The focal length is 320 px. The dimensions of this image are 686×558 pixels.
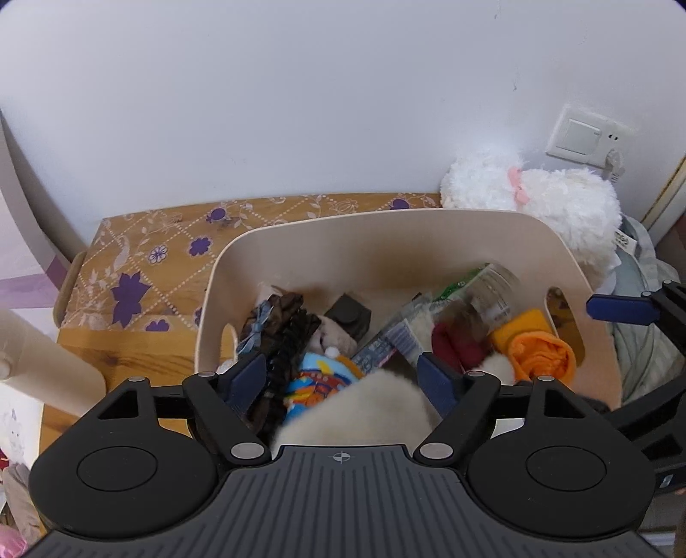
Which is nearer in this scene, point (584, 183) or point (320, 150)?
point (584, 183)

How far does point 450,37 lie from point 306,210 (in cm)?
28.1

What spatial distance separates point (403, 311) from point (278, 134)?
0.816 feet

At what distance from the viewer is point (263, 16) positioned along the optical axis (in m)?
0.226

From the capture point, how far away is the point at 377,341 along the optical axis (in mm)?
267

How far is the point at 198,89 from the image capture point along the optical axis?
0.286 metres

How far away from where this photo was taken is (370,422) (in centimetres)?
14.4

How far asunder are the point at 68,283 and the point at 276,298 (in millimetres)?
377

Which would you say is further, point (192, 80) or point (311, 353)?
point (192, 80)

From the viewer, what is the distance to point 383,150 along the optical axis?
0.374m

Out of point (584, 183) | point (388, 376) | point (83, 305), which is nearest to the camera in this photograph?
point (388, 376)

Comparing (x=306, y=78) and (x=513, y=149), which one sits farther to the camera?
(x=513, y=149)

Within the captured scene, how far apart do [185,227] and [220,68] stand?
0.727 feet

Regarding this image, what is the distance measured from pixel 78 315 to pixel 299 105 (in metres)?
0.397

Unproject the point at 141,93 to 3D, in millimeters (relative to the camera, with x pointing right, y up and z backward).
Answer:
(-230, 217, -272)

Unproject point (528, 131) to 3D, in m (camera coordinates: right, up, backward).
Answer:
(0.250, 0.198, -0.338)

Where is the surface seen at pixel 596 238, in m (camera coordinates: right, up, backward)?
(0.278, 0.046, -0.262)

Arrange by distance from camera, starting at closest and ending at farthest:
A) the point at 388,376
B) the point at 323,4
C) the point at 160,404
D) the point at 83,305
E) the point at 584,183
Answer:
the point at 160,404, the point at 388,376, the point at 323,4, the point at 584,183, the point at 83,305

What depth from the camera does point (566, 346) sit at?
172 mm

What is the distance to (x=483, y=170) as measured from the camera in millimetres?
329

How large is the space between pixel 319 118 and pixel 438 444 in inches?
13.92

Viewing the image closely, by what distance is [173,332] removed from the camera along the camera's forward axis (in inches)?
12.64

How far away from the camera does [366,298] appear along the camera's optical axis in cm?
32.6
